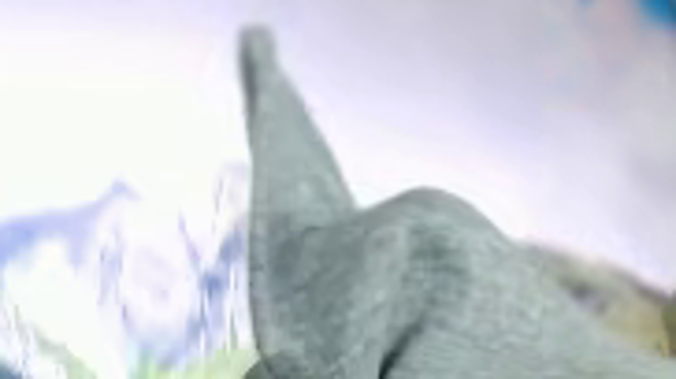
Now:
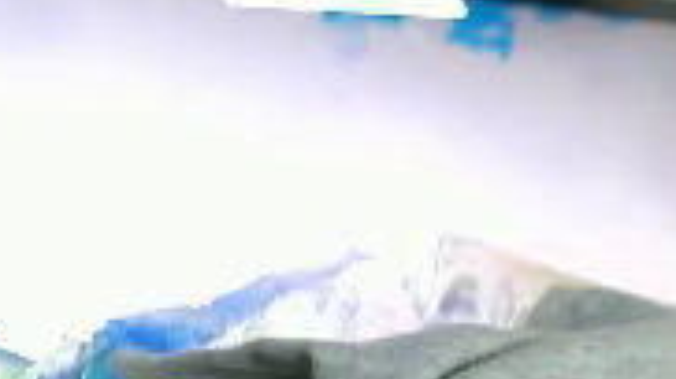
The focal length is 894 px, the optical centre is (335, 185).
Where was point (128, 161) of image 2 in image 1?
out of view
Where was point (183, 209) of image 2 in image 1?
out of view
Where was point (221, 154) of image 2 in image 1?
out of view
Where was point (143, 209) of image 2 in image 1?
out of view
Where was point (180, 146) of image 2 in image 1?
out of view
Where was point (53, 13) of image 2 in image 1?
out of view
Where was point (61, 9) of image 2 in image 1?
out of view
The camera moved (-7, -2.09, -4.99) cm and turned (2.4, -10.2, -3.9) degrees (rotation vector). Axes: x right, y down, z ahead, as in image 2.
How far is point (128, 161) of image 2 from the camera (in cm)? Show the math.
Match in image 1: out of view, so can't triangulate
Depth by eye: about 56.3 cm
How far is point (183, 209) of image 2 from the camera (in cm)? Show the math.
Match in image 1: out of view, so can't triangulate
Depth by eye: about 56.0 cm
